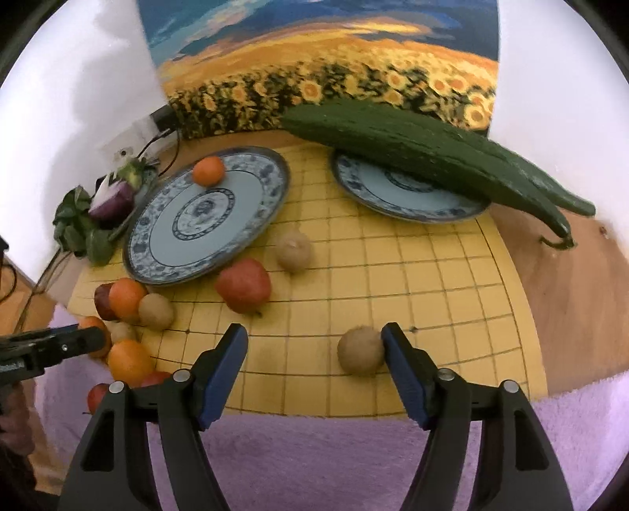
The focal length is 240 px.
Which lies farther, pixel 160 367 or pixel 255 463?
pixel 160 367

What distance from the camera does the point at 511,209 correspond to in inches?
6.48

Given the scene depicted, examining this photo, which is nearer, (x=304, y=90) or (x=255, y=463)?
(x=255, y=463)

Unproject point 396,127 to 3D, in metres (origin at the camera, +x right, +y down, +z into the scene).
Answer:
(0.062, -0.105, 0.159)

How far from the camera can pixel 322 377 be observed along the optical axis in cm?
11.8

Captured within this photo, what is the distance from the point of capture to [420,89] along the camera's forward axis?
0.197m

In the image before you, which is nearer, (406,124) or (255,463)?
(255,463)

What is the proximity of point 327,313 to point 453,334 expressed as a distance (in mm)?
76

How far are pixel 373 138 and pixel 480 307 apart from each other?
5.60 inches

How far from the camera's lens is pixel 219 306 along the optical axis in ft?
0.499

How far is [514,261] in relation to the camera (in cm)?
13.7

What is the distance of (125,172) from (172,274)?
235 millimetres

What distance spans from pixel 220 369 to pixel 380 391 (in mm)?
80

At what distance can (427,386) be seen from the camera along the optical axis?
7.1 centimetres

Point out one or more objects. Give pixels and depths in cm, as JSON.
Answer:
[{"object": "tan fruit", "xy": [360, 351], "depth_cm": 10.4}, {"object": "red apple", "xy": [244, 290], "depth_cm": 13.0}]

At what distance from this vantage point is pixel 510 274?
0.425ft

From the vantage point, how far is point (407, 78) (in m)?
0.192

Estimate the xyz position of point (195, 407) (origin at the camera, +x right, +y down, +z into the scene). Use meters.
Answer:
(-0.039, 0.046, 0.061)
